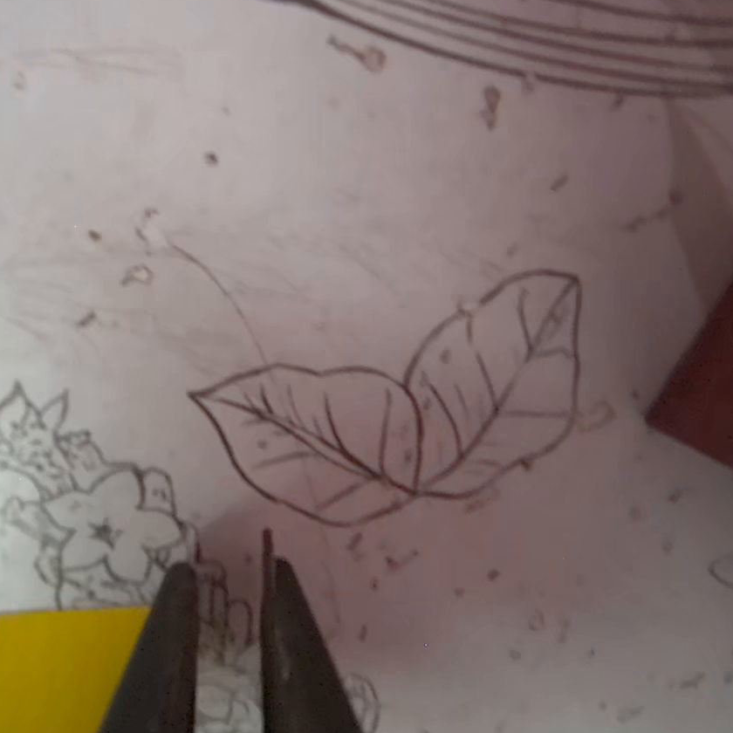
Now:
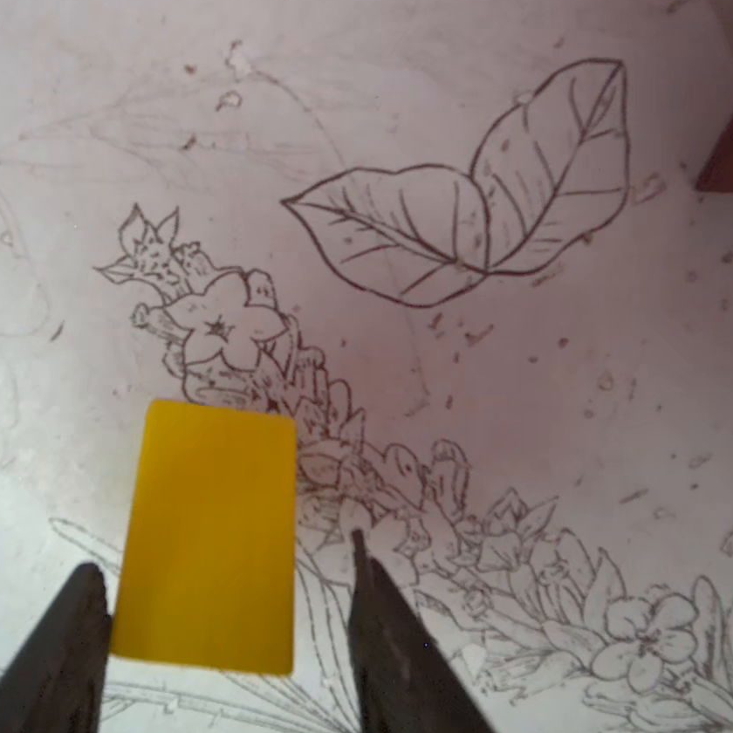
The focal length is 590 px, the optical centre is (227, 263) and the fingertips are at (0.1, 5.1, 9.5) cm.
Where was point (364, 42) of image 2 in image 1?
[297, 226]
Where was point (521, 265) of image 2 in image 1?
[453, 488]
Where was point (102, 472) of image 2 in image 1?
out of view
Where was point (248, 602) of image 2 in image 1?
out of view
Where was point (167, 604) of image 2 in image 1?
out of view
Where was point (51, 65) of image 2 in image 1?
out of view
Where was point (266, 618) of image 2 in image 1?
out of view
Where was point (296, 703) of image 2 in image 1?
out of view
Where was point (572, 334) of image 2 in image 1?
[503, 567]
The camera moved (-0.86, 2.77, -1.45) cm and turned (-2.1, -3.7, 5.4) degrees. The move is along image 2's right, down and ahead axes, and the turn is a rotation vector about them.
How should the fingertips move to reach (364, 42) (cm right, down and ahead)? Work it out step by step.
Match in image 1: (297, 226)
Lens distortion: small, but non-square pixels can throw off triangulation
Depth by eye ≈ 10.9 cm
Right of the camera ≈ 2.5 cm
Down from the camera ≈ -3.8 cm
From the fingertips = (right, down, depth) − fingertips = (2.5, -3.8, 10.9) − (0.1, 5.1, 9.5) = (2.4, -8.9, 1.4) cm
Would the fingertips close on that exact spot? no
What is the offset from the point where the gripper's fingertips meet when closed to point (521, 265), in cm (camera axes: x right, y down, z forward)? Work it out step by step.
Match in image 1: (453, 488)
Lens distortion: small
With the camera's turn undone = (453, 488) rotated by (2.1, 3.7, -5.4) degrees = (514, 445)
Disparity in y = 445 − 265 = 180 px
Pixels from centre = 445 − 263 = 182 px
Depth = (focal length × move down − pixels from centre × move ahead) / disparity = (590 × 2.77 − 182 × (-1.45)) / 180 = (1634.3 − (-263.9)) / 180 = 1898.2 / 180 = 10.5 cm
Right of the camera = (x − centre x) × depth / focal length = (521 − 227) × 10.5 / 590 = 5.2 cm
Down from the camera = (y − centre y) × depth / focal length = (265 − 263) × 10.5 / 590 = 0.0 cm
From the fingertips = (right, down, depth) − fingertips = (5.2, 0.0, 10.5) − (0.1, 5.1, 9.5) = (5.1, -5.1, 1.0) cm
Would the fingertips close on that exact spot? no
